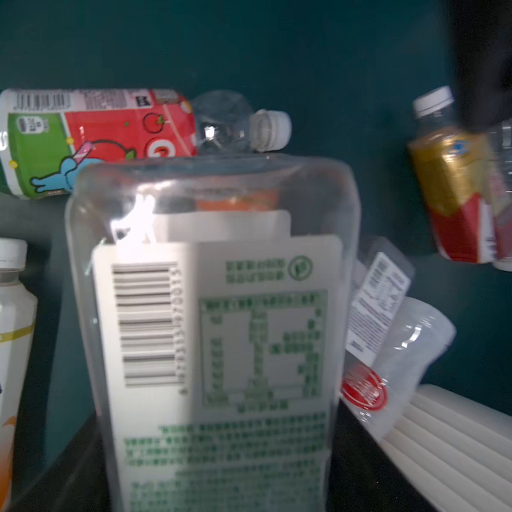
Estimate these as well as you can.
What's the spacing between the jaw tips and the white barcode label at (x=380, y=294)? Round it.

24 centimeters

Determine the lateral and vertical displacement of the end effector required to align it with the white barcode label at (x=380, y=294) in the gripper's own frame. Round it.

16 centimeters right; 8 centimeters down

